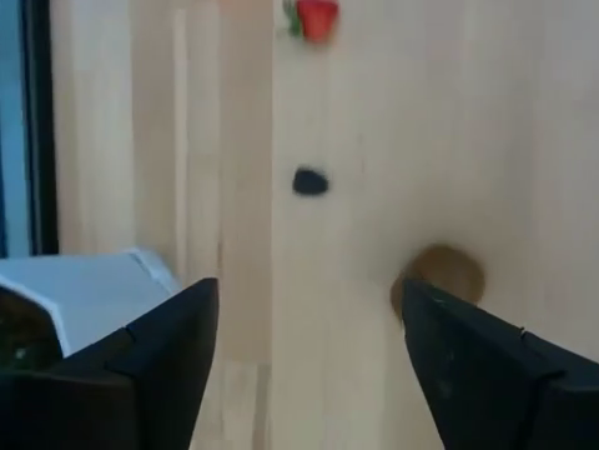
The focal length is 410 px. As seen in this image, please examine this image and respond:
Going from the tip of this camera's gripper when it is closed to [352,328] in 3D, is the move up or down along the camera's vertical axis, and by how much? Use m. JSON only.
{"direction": "down", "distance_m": 0.061}

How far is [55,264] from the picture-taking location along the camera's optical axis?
0.29m

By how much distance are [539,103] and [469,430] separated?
26.5cm

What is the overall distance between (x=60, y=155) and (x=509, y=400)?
1.467 feet

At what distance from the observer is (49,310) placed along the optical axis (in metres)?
0.24

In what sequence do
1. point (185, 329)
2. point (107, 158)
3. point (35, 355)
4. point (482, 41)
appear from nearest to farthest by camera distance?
point (185, 329)
point (35, 355)
point (482, 41)
point (107, 158)

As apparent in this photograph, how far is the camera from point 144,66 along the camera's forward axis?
36.6 centimetres

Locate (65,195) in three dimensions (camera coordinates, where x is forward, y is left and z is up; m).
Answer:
(0.402, 0.242, 0.030)

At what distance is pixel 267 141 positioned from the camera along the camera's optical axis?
335 mm

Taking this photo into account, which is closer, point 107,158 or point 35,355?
point 35,355

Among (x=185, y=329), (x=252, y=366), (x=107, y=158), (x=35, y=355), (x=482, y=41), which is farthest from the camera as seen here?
(x=107, y=158)

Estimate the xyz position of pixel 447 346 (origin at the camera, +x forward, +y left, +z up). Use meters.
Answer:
(0.085, -0.031, -0.025)

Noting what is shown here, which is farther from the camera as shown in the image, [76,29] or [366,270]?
[76,29]

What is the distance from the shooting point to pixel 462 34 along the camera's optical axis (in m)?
0.29

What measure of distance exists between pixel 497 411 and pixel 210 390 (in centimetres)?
33.7

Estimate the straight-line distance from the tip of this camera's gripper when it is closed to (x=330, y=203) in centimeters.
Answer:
21.7

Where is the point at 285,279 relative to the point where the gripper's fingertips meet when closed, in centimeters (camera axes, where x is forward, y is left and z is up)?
(22.8, 1.6, -2.5)

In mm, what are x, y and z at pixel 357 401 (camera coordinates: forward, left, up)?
(325, -46, -142)

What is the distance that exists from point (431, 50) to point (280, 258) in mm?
193

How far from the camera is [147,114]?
1.207 feet

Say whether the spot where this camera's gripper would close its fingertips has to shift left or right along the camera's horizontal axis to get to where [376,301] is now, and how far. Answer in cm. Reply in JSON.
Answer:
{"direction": "right", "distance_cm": 5.5}

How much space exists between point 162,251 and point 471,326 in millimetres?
334

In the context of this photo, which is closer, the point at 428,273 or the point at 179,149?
the point at 428,273

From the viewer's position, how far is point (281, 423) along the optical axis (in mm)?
344

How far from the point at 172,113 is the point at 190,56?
5.1 centimetres

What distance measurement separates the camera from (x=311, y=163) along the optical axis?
0.33 meters

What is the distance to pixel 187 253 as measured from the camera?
0.36 m
